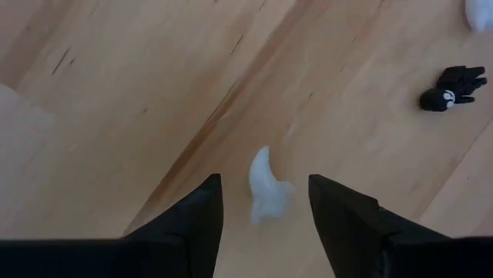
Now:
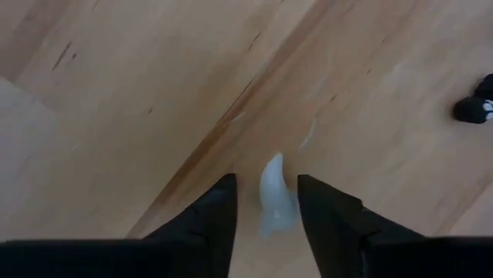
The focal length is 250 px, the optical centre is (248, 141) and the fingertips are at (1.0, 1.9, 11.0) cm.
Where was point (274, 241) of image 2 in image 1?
[265, 228]
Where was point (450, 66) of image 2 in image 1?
[413, 64]
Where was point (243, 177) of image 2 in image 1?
[230, 173]
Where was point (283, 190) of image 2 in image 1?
[270, 179]
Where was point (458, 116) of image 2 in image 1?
[424, 106]
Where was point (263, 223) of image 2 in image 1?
[254, 212]
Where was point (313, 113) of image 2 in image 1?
[294, 109]
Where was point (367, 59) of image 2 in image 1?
[340, 58]
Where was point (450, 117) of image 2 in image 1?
[417, 108]
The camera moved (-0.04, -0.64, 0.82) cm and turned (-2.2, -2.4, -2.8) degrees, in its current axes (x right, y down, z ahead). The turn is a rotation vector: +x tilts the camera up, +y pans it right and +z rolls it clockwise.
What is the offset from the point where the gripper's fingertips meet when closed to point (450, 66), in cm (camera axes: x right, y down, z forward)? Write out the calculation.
Match in image 1: (413, 64)
Lens distortion: small
Without the rotation = (413, 64) rotated by (2.2, 2.4, 2.8) degrees = (435, 60)
Shift in x = 435 - 450 = -15 px
Pixels from centre = 435 - 248 = 187 px
Depth = (focal length * move right - pixels from centre * move ahead) / shift = (250 * (-0.04) - 187 * 0.82) / (-15) = (-10 - 153.34) / (-15) = -163.34 / (-15) = 10.9 cm
Right of the camera = (x - centre x) * depth / focal length = (450 - 248) * 10.9 / 250 = 8.8 cm
Down from the camera = (y - centre y) * depth / focal length = (66 - 141) * 10.9 / 250 = -3.3 cm
Offset = (right, down, depth) - fingertips = (8.8, -3.3, 10.9) - (1.0, 1.9, 11.0) = (7.8, -5.2, -0.1) cm
Would the fingertips close on that exact spot? no
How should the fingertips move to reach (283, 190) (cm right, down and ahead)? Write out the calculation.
Match in image 1: (270, 179)
Lens distortion: small
Without the rotation = (270, 179) rotated by (2.2, 2.4, 2.8) degrees = (279, 171)
Shift in y = 171 - 190 = -19 px
Pixels from centre = 171 - 141 = 30 px
Depth = (focal length * move down - pixels from centre * move ahead) / shift = (250 * (-0.64) - 30 * 0.82) / (-19) = (-160 - 24.6) / (-19) = -184.6 / (-19) = 9.7 cm
Right of the camera = (x - centre x) * depth / focal length = (283 - 248) * 9.7 / 250 = 1.4 cm
Down from the camera = (y - centre y) * depth / focal length = (190 - 141) * 9.7 / 250 = 1.9 cm
Offset = (right, down, depth) - fingertips = (1.4, 1.9, 9.7) - (1.0, 1.9, 11.0) = (0.4, 0.0, -1.3) cm
Would the fingertips close on that exact spot? yes
